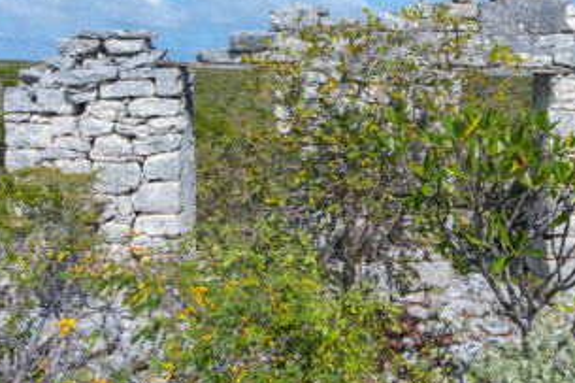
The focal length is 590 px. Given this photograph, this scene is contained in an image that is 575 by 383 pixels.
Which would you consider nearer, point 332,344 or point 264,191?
point 332,344

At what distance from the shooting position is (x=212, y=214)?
629cm

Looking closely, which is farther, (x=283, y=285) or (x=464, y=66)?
(x=464, y=66)

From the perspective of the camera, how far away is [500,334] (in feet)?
15.8

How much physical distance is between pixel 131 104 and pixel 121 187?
76 cm

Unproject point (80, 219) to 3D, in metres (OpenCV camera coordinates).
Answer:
(-1.74, 0.22, 5.18)

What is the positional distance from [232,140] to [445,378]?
3594 mm

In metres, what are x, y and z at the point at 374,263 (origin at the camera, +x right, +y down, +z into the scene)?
(0.82, 0.66, 5.63)

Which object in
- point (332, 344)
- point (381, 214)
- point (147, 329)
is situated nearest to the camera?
point (147, 329)

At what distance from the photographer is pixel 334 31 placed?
16.6ft

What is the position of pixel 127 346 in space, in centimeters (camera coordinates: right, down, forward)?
(-109, 104, 430)

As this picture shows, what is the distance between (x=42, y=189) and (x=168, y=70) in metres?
1.47

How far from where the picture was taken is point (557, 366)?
367 centimetres

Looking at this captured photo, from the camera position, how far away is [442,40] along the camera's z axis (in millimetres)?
5010

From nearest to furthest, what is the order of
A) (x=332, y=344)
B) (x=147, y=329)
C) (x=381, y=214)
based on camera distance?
1. (x=147, y=329)
2. (x=332, y=344)
3. (x=381, y=214)

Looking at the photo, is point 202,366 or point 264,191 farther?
point 264,191

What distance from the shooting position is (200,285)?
3.46m

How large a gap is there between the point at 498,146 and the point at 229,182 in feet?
10.7

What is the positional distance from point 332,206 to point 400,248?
2.96 ft

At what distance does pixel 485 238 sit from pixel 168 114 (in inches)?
120

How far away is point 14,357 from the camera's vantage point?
3.76 metres

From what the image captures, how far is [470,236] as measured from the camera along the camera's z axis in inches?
150

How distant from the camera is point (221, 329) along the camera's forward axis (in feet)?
11.1
